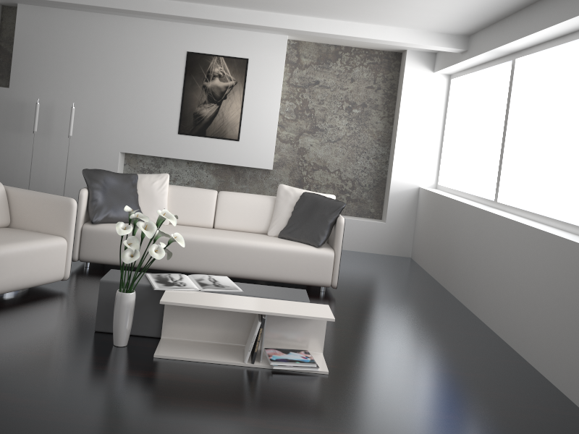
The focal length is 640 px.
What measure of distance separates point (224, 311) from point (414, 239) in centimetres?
439

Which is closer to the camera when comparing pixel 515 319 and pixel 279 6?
pixel 515 319

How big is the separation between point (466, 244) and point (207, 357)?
3.04 m

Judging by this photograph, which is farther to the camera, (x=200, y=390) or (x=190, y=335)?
(x=190, y=335)

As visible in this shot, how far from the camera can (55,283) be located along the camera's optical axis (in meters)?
4.80

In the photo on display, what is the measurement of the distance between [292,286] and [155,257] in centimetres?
240

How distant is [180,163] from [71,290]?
350 centimetres

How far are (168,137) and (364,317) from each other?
3805 mm

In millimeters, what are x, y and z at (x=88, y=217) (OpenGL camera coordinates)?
(-1721, -1, -5458)

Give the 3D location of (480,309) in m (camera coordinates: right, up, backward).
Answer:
(1.55, -0.74, -5.29)

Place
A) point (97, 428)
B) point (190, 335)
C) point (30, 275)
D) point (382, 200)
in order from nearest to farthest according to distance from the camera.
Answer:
point (97, 428) < point (190, 335) < point (30, 275) < point (382, 200)

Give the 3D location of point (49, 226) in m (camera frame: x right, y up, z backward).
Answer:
(-1.76, -0.07, -4.68)

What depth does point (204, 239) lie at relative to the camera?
5345 millimetres

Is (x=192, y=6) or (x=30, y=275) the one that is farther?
(x=192, y=6)

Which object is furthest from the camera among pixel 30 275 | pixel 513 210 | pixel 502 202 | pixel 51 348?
pixel 502 202

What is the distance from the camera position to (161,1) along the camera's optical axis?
614 centimetres

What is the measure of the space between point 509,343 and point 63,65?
19.0ft

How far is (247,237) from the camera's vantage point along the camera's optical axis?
5.55 metres

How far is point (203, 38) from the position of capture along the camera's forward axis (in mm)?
7480

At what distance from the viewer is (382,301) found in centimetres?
547

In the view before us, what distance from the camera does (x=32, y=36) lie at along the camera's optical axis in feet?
24.4

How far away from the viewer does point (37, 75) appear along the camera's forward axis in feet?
24.6

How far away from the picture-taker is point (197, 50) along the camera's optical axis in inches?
295
